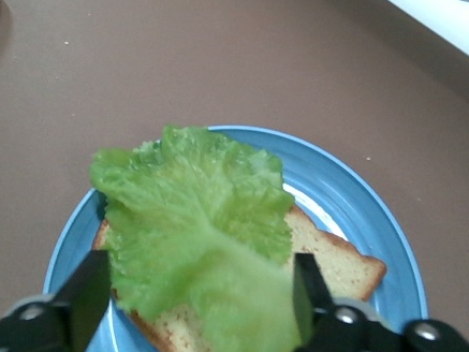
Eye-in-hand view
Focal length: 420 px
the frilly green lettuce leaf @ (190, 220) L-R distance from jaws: Left by 0.009 m
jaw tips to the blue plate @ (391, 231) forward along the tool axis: 0.073 m
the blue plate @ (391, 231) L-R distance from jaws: Right by 0.104 m
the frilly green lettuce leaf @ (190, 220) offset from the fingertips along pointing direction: 0.045 m
